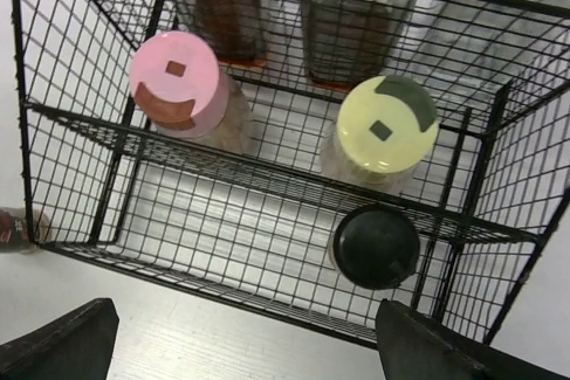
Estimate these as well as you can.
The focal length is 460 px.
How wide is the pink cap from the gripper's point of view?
about 45 millimeters

